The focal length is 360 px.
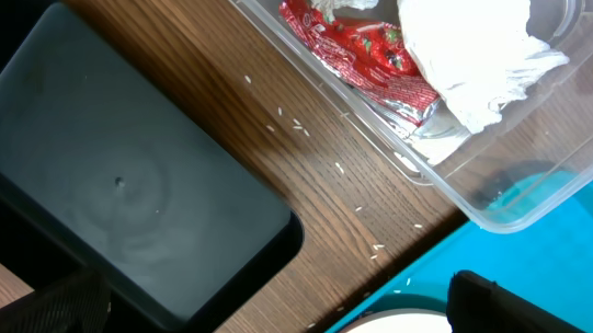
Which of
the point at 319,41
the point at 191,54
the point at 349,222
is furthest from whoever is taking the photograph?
the point at 349,222

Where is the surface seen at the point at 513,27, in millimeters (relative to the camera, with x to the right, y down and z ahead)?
(146, -94, 243)

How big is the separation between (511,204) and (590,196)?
0.139m

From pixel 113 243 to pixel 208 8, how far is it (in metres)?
0.211

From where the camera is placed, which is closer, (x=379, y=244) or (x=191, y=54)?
(x=191, y=54)

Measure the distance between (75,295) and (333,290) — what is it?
0.260 metres

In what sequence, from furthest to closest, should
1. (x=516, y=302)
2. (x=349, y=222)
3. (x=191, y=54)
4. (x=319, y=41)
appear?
(x=349, y=222), (x=191, y=54), (x=319, y=41), (x=516, y=302)

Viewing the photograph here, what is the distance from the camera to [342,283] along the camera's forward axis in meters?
0.311

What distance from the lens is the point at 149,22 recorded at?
0.261 metres

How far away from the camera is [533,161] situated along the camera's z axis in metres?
0.283

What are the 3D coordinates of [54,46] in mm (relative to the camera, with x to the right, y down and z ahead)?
(-187, -93, 262)

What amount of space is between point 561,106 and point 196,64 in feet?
0.912

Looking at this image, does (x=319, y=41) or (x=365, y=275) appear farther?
(x=365, y=275)

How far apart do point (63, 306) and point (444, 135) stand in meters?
0.257

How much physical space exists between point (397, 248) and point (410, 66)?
0.487 ft

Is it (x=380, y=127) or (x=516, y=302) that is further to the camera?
(x=380, y=127)

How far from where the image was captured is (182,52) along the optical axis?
26.6cm

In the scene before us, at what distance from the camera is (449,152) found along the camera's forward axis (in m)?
0.277

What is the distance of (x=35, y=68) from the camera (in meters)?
0.266

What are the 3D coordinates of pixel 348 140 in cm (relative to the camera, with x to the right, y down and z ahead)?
(4.0, -2.0, 28.2)

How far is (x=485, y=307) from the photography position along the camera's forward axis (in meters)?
0.082

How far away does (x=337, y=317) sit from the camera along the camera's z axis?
1.048 ft

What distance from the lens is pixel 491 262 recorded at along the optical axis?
303 millimetres
